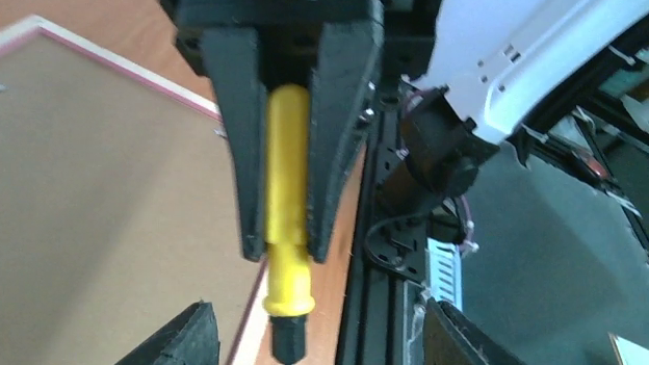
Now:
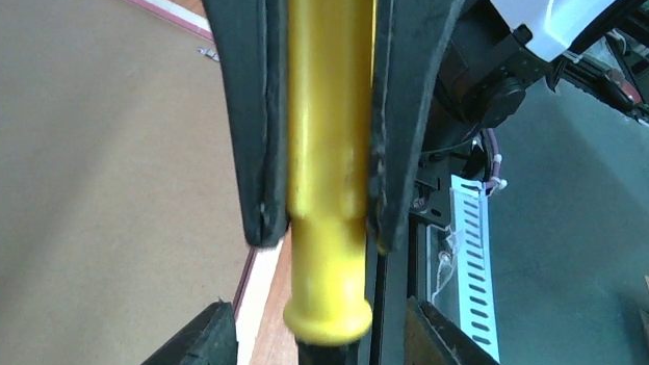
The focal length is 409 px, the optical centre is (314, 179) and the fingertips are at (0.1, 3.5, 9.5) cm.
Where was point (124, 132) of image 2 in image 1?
[151, 196]
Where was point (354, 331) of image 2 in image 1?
[300, 310]
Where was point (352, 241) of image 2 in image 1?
[299, 257]
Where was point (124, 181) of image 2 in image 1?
[149, 235]
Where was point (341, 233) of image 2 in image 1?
[293, 251]
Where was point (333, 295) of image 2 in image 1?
[288, 288]
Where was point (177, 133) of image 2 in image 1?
[193, 198]
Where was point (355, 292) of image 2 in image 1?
[301, 286]
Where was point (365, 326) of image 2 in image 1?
[310, 308]
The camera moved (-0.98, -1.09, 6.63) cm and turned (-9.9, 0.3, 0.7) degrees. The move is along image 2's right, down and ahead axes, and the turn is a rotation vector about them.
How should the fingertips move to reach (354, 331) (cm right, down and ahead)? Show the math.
Same point in image 1: (300, 310)
Lens distortion: small
Corrected for the turn = (300, 310) rotated by (9.9, -0.3, -0.7) degrees = (300, 236)
Disparity in y = 236 - 331 = -95 px
Pixels from centre = 236 - 179 = 57 px
Depth = (focal length * move down - pixels from centre * move ahead) / disparity = (409 * (-1.09) - 57 * 6.63) / (-95) = (-445.81 - 377.91) / (-95) = -823.72 / (-95) = 8.7 cm
Right of the camera = (x - centre x) * depth / focal length = (354 - 314) * 8.7 / 409 = 0.9 cm
Down from the camera = (y - centre y) * depth / focal length = (331 - 179) * 8.7 / 409 = 3.2 cm
From the fingertips = (right, down, depth) - fingertips = (0.9, 3.2, 8.7) - (0.1, 3.5, 9.5) = (0.8, -0.3, -0.8) cm
If I closed now, would that point be between the fingertips? yes
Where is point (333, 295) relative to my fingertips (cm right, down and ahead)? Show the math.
Same point in image 1: (288, 288)
Lens distortion: small
Corrected for the turn = (288, 288) rotated by (9.9, -0.3, -0.7) degrees = (288, 215)
Disparity in y = 215 - 295 = -80 px
Pixels from centre = 215 - 179 = 36 px
Depth = (focal length * move down - pixels from centre * move ahead) / disparity = (409 * (-1.09) - 36 * 6.63) / (-80) = (-445.81 - 238.68) / (-80) = -684.49 / (-80) = 8.6 cm
Right of the camera = (x - centre x) * depth / focal length = (333 - 314) * 8.6 / 409 = 0.4 cm
Down from the camera = (y - centre y) * depth / focal length = (295 - 179) * 8.6 / 409 = 2.4 cm
From the fingertips = (right, down, depth) - fingertips = (0.4, 2.4, 8.6) - (0.1, 3.5, 9.5) = (0.3, -1.1, -0.9) cm
If I closed now, would that point be between the fingertips? maybe
